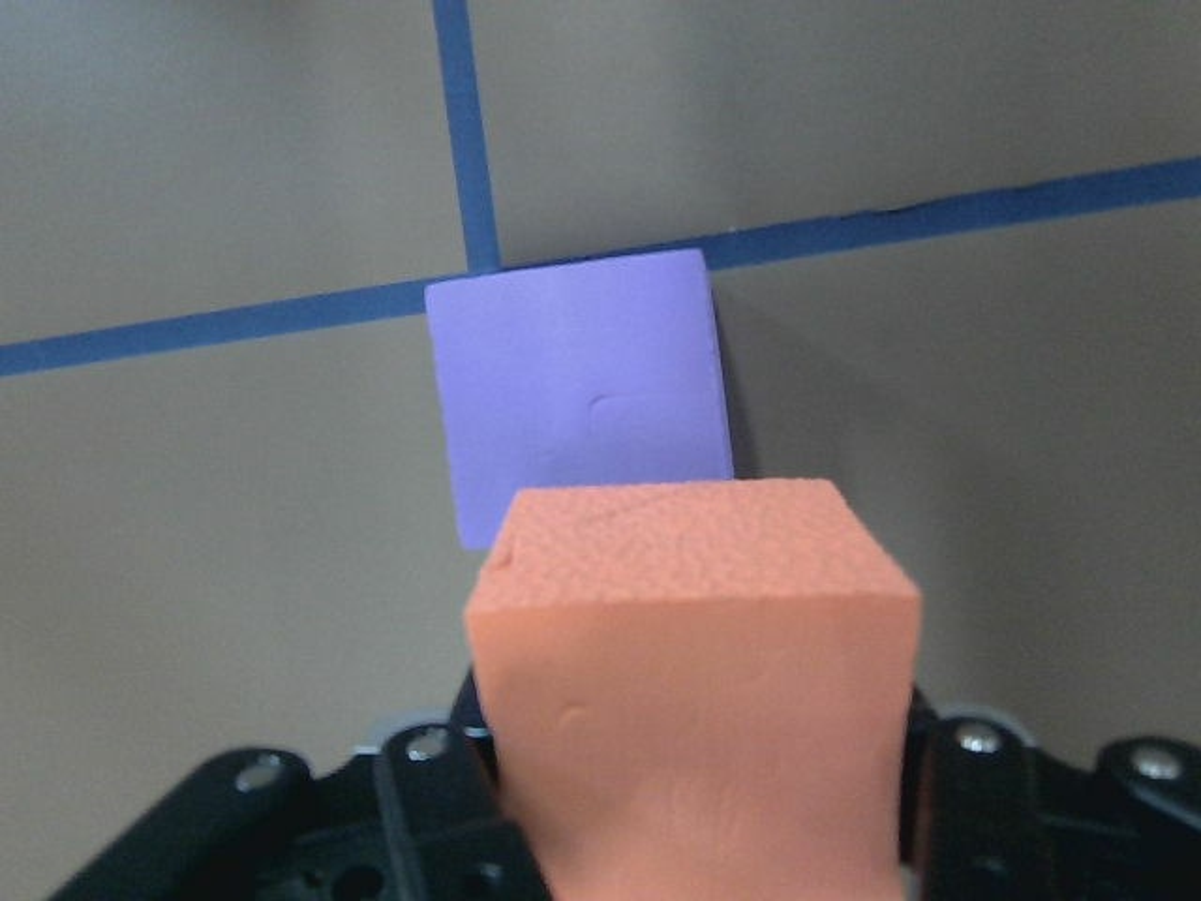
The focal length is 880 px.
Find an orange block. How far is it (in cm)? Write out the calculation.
Pixel: (695, 648)
Opposite edges: (479, 690), (909, 690)
Span in the image = 909 - 479 = 430 px
Real span ≈ 5.5 cm
Depth = focal length × real span / span in the image = 880 × 5.5 / 430 = 11.3 cm
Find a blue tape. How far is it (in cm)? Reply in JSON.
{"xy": [464, 121], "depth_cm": 25.0}
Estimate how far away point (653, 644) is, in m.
0.111
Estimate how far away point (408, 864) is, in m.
0.084
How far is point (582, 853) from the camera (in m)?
0.119
